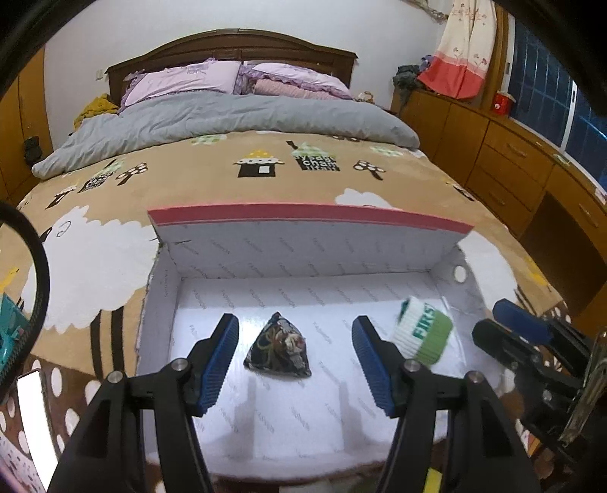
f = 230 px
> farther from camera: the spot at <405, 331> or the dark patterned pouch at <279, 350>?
That's the spot at <405, 331>.
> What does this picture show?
A gripper with dark jaws is held over an open white box containing a small dark patterned item and a green and white item, with a bed behind it in a bedroom with wooden furniture.
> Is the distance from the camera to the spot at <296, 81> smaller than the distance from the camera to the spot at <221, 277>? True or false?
False.
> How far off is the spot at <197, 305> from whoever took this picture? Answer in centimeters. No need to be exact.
20 centimetres or so.
